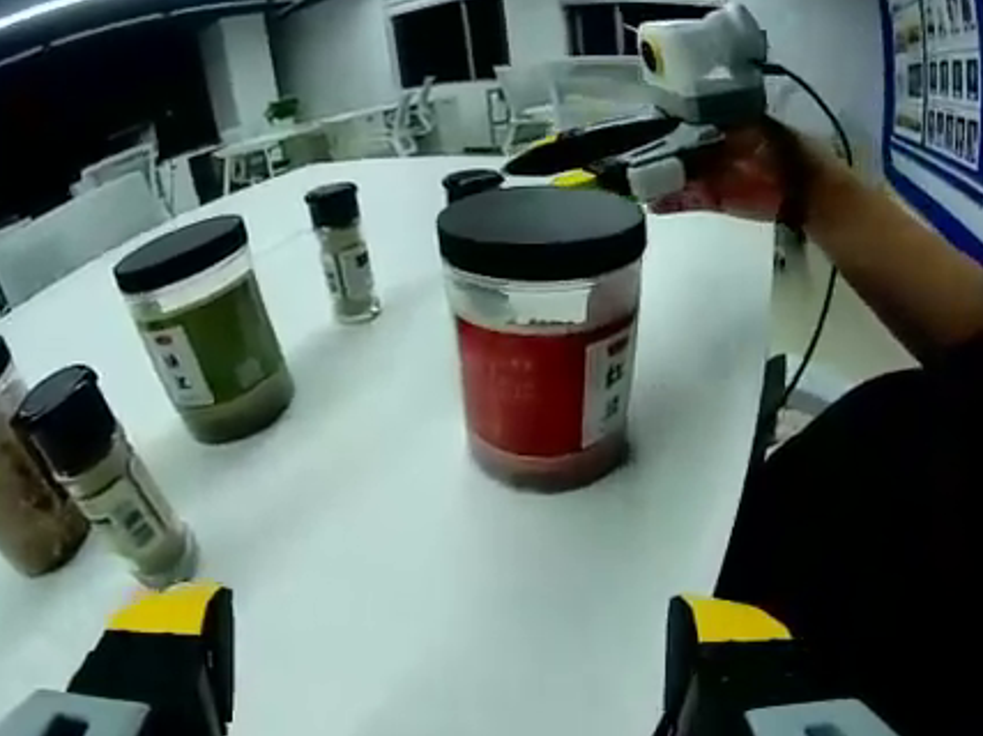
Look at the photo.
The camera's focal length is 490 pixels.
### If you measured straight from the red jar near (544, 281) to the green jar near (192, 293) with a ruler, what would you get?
0.179 metres

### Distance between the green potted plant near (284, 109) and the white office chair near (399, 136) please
1.298 metres

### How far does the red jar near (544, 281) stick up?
0.121 metres

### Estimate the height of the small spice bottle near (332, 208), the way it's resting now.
0.108 metres

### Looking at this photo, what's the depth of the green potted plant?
3.862 metres

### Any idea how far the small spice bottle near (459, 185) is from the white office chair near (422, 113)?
4.202 metres

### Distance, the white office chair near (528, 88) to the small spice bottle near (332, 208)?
2.463 metres

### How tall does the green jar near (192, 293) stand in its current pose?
0.120 metres

